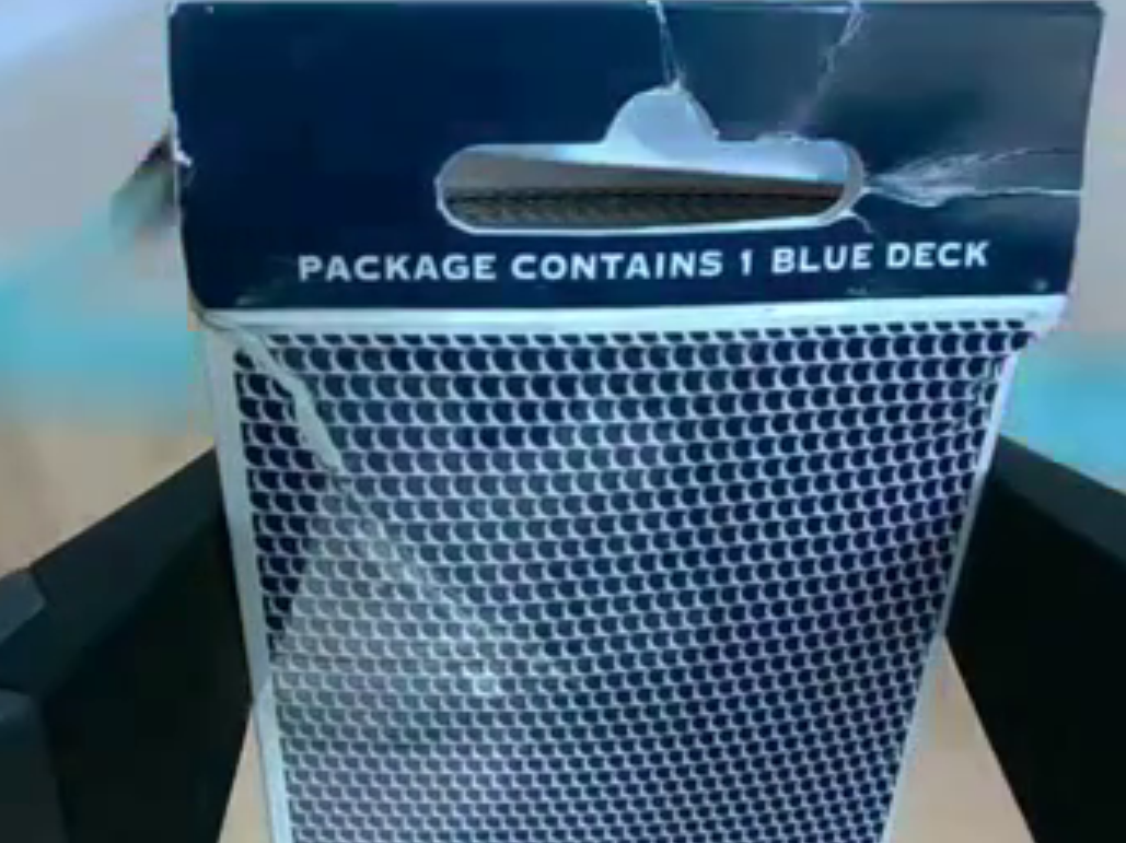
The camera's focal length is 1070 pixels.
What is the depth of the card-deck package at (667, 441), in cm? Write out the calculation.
Actual span: about 6.0 cm
Opposite edges: (221, 441), (996, 441)
Apparent span = 996 - 221 = 775 px
Depth = focal length * actual span / apparent span = 1070 * 6.0 / 775 = 8.3 cm
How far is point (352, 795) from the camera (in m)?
0.094
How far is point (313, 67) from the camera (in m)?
0.072
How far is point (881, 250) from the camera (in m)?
0.078
